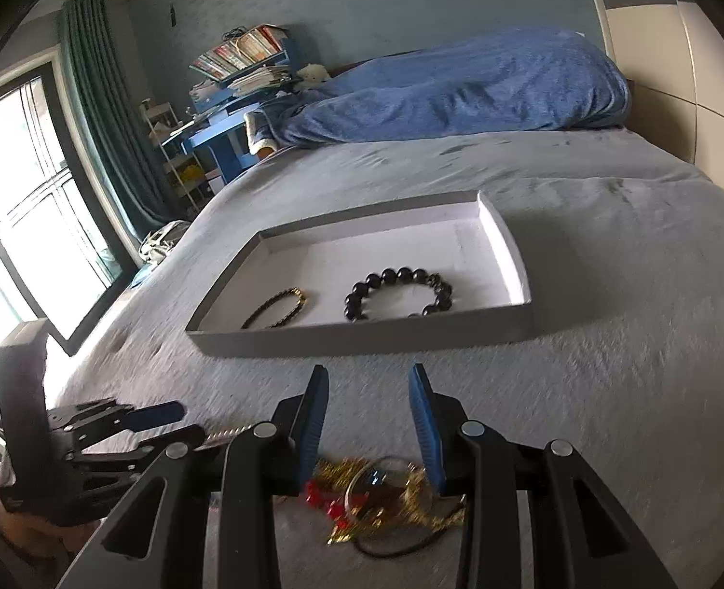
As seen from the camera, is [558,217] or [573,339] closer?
[573,339]

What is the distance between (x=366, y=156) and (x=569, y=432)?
74.4cm

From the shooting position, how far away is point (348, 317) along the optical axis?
0.802ft

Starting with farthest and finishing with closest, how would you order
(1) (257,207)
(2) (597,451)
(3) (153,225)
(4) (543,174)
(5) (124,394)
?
(3) (153,225), (1) (257,207), (4) (543,174), (5) (124,394), (2) (597,451)

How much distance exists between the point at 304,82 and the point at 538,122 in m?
1.306

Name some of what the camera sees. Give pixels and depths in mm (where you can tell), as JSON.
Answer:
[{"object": "window", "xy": [27, 203]}, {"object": "tray", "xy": [370, 333], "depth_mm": 200}]

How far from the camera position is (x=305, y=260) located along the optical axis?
0.355m

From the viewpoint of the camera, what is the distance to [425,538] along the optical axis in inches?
4.29

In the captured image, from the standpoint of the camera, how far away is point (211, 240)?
53.2 centimetres

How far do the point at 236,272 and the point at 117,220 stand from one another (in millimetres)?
1941

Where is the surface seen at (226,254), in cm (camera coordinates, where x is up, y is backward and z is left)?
(6.8, -45.6, 22.6)

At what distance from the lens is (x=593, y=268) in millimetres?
215

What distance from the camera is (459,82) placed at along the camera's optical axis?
76.2cm

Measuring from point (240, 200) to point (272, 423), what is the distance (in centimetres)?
71.2

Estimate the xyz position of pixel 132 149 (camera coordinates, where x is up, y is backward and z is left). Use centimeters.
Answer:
(99.1, -137.2, 155.0)

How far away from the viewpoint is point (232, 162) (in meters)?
1.787

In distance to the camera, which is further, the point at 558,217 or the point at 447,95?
the point at 447,95

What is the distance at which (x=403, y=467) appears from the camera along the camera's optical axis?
14.6 centimetres
